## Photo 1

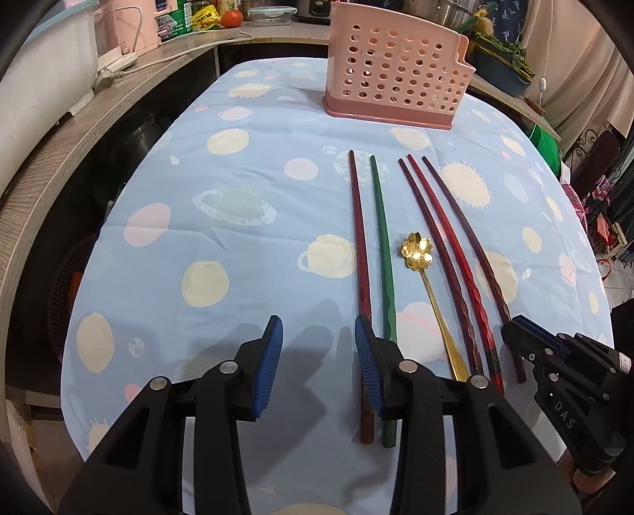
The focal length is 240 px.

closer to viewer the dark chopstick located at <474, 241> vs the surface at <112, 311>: the surface at <112, 311>
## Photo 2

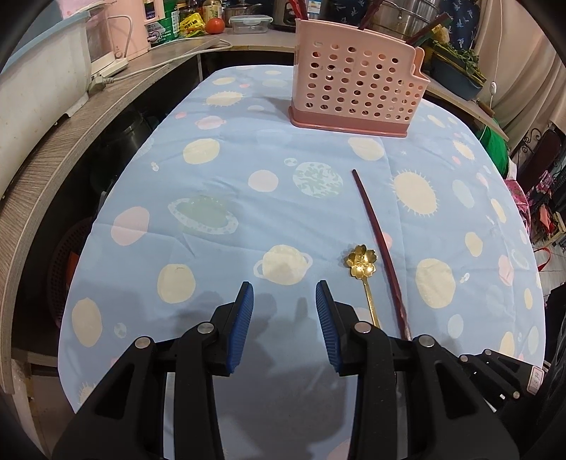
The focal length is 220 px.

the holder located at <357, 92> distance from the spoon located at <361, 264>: 21.1 cm
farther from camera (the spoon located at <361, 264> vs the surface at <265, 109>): the surface at <265, 109>
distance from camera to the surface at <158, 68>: 25.5 cm
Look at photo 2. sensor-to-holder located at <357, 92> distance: 22.3 cm
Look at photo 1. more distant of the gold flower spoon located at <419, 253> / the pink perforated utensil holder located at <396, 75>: the pink perforated utensil holder
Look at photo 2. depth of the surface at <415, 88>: 20.8 cm
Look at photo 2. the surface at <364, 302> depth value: 15.9 cm
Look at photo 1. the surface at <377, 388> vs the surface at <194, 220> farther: the surface at <194, 220>
